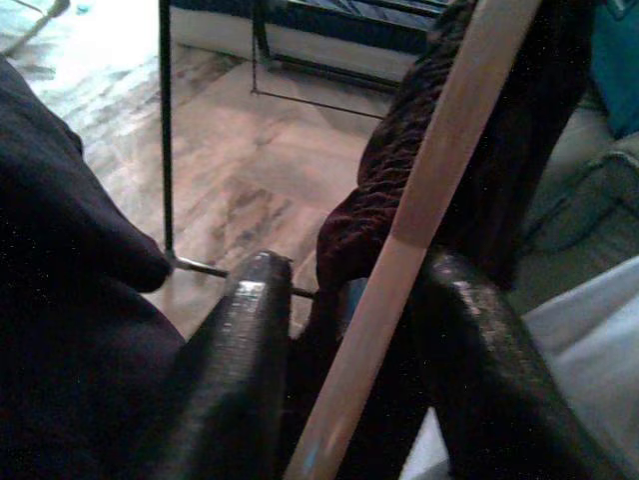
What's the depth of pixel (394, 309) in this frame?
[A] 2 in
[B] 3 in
B

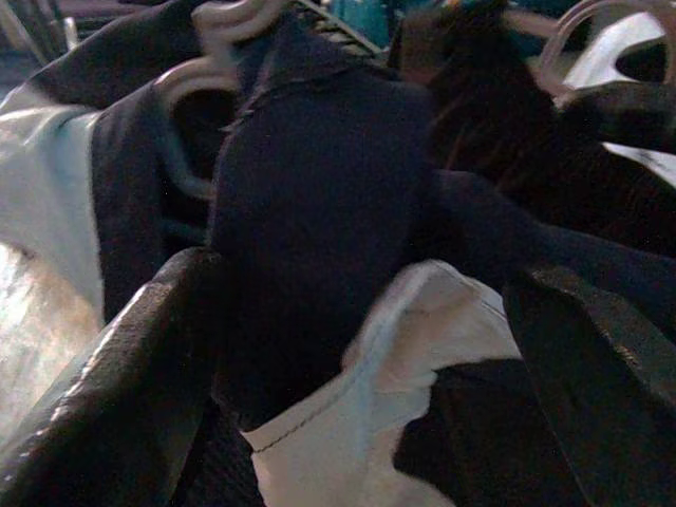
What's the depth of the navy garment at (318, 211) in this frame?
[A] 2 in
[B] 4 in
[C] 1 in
B

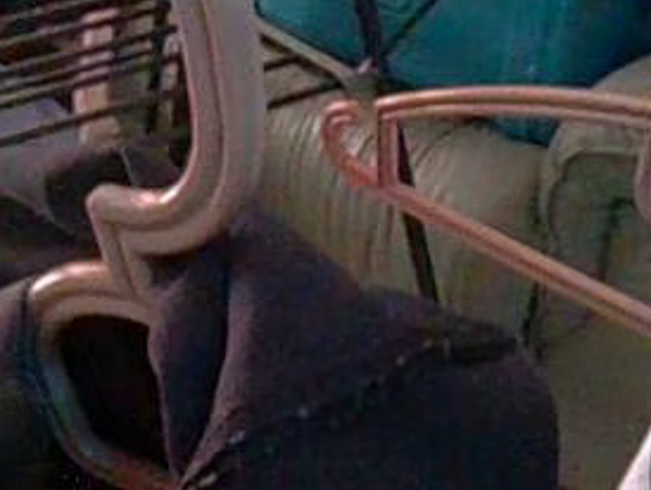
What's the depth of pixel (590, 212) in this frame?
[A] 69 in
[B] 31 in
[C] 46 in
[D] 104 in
B

